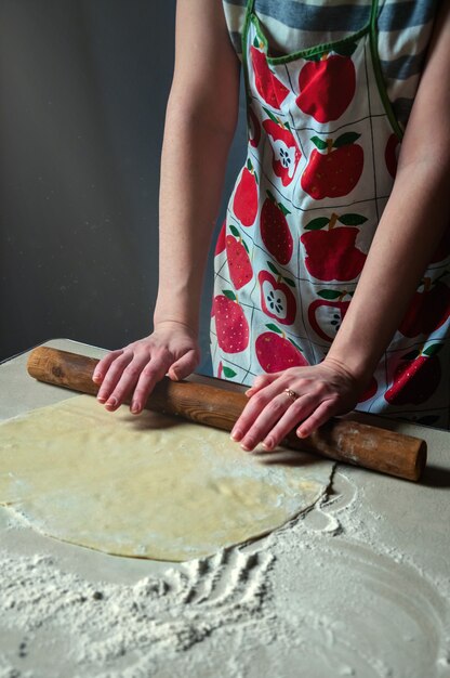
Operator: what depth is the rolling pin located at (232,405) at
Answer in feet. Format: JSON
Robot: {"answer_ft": 4.3}
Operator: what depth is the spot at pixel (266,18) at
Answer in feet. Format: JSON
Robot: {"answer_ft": 4.5}
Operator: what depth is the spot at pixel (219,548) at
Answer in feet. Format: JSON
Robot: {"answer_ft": 3.7}
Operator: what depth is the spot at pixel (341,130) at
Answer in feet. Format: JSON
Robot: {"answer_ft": 4.5}
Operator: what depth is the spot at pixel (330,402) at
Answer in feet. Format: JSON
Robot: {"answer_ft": 4.1}
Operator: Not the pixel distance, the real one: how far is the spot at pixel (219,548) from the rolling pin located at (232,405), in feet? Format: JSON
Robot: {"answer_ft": 0.7}
